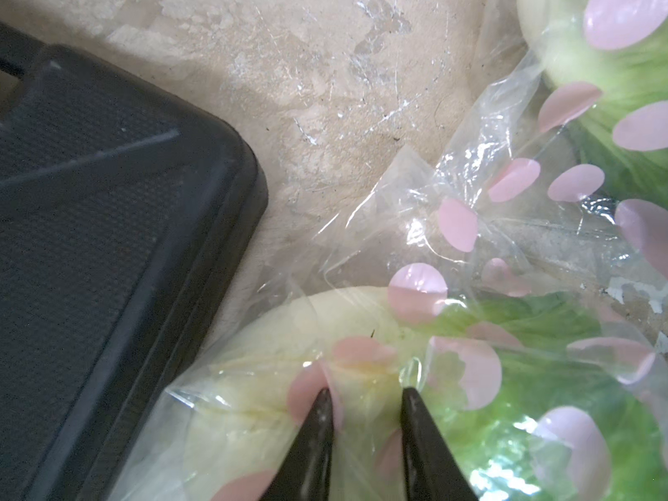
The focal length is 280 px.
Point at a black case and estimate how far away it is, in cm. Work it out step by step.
Location: (119, 199)
Edge pixels: (118, 69), (118, 467)
Span in pixels = 467 - 69 = 398 px
Real span ~ 12.9 cm
Depth = focal length * real span / span in pixels = 280 * 12.9 / 398 = 9.1 cm
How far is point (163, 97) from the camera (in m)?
0.095
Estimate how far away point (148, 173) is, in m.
0.090
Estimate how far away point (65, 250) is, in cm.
8.4
